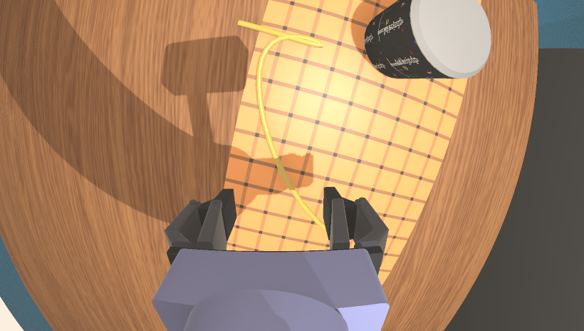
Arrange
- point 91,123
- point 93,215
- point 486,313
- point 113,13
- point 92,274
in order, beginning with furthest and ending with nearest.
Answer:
point 486,313 → point 92,274 → point 93,215 → point 91,123 → point 113,13

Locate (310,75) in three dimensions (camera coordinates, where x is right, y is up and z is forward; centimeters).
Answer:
(1.8, 8.9, 23.9)

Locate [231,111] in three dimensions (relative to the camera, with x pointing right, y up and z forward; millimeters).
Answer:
(-62, 55, 248)

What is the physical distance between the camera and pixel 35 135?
0.794ft

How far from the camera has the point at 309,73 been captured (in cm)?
23.8

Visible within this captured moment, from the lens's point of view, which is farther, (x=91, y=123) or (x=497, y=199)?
(x=497, y=199)

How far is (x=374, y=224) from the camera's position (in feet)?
0.394

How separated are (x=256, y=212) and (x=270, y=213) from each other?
16 mm

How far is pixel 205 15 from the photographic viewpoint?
216 mm

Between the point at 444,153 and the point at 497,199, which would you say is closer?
the point at 444,153

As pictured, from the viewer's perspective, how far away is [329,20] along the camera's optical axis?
0.221 metres

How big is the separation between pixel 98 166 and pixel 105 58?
0.451ft

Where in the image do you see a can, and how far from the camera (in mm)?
[429, 38], 128 mm

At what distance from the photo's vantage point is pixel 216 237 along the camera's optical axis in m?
0.120

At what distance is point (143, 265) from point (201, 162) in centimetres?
19.9

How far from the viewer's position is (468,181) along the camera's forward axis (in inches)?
11.05

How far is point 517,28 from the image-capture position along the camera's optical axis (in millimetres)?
214

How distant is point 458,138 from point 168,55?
1.144 ft
